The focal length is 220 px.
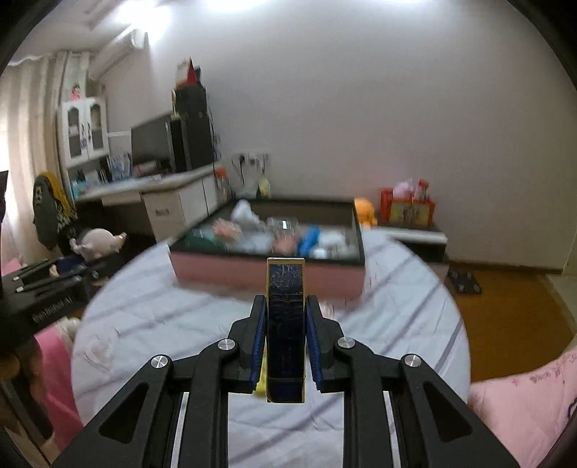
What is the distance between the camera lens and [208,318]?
25.0 centimetres

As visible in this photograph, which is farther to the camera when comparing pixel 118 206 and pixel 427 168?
pixel 118 206

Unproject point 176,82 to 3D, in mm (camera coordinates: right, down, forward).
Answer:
(-684, -1048, 1008)

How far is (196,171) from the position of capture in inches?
48.59

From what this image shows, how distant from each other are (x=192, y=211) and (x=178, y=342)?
112.6cm

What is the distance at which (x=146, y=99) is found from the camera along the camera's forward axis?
1331 mm

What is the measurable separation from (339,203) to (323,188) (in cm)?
102.0

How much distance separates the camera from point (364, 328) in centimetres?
22.2

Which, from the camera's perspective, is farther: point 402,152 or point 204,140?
point 204,140

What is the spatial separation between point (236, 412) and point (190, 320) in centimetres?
13.3

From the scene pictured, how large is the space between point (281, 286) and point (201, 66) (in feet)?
5.877

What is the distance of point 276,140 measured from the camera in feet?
4.353

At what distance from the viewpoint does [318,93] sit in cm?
111.5

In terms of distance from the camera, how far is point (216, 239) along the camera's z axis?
32.4 centimetres

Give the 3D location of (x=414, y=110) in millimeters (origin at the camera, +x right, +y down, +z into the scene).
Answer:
(810, -846, 1007)

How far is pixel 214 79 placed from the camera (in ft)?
3.872

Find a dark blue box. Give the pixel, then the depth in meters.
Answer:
[286,324], 0.103 meters
